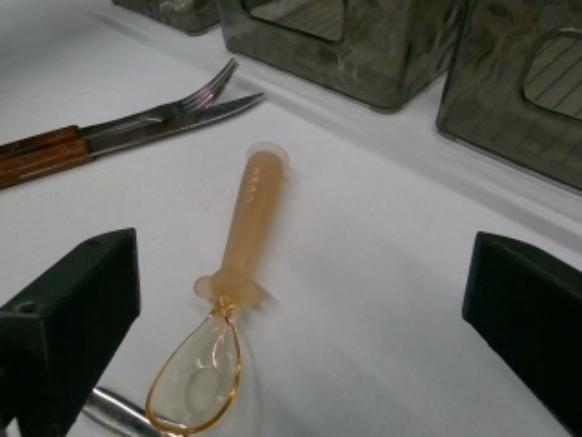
> the spot at (433,182) vs the translucent amber plastic spoon at (235,292), which is further away
The spot at (433,182)
> Tell me the distance from the camera to the spot at (557,215). No need to be exact.
172 millimetres
> which is nearer, the spot at (113,301) or the spot at (328,366)
The spot at (113,301)
> hey which is further back, the spot at (486,292) or the spot at (417,132)
The spot at (417,132)
